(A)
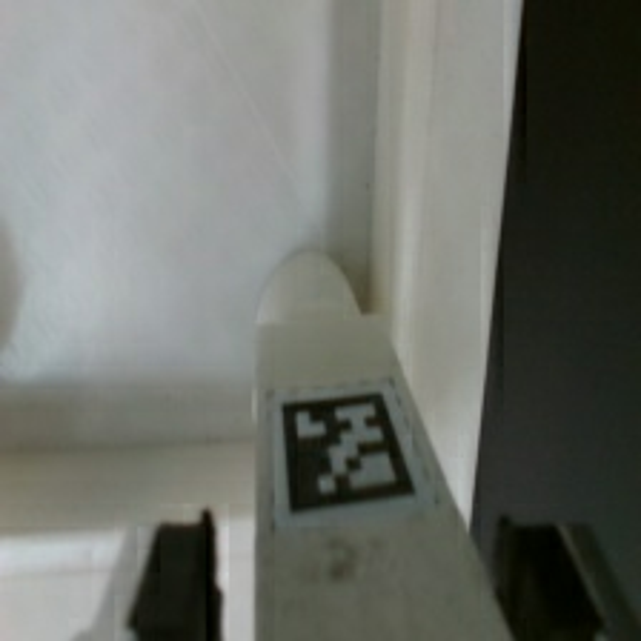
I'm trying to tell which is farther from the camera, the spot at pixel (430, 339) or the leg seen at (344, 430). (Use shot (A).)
The spot at pixel (430, 339).

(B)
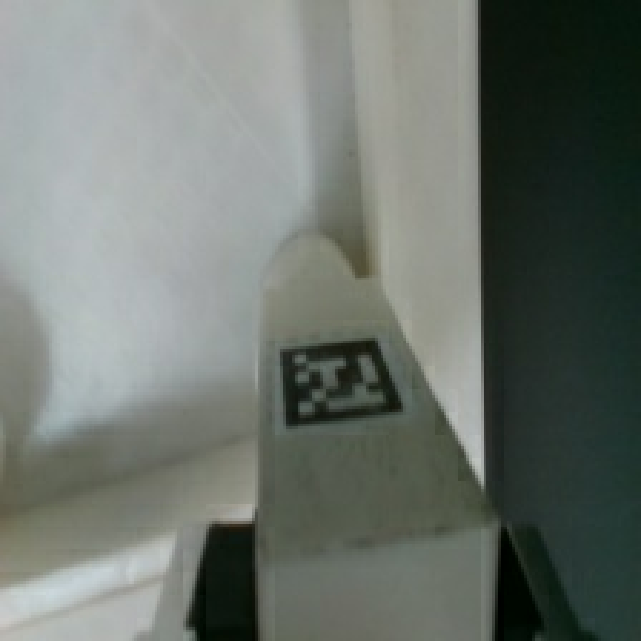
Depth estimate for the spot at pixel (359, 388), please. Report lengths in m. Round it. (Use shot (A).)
Approx. 0.09 m.

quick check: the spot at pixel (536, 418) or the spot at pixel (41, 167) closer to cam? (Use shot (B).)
The spot at pixel (41, 167).

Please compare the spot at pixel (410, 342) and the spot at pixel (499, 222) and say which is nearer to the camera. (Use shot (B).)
The spot at pixel (410, 342).

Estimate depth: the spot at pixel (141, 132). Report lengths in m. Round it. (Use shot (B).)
Approx. 0.13 m.

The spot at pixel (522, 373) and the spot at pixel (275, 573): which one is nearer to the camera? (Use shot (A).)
The spot at pixel (275, 573).

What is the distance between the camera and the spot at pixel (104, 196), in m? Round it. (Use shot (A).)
Approx. 0.13 m.

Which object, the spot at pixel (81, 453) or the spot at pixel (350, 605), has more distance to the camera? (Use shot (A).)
The spot at pixel (81, 453).

